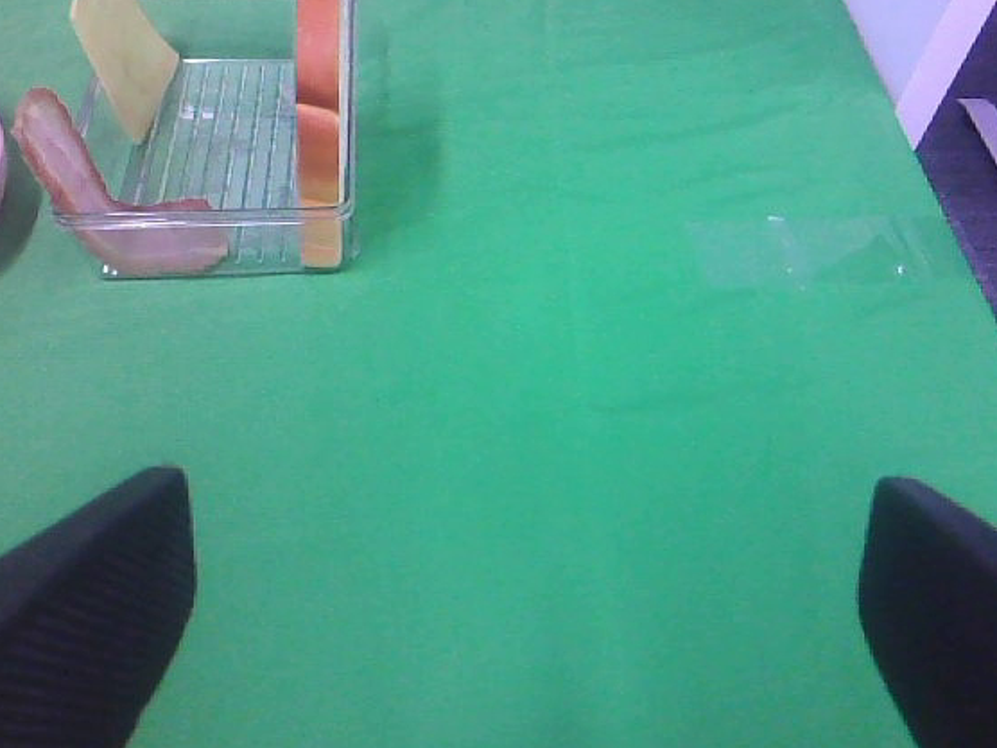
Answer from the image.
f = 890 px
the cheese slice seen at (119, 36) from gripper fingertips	17 inches
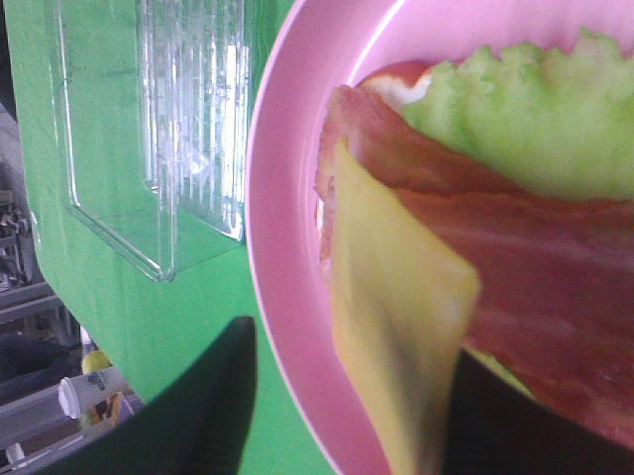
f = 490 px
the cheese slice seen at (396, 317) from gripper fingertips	1 inch
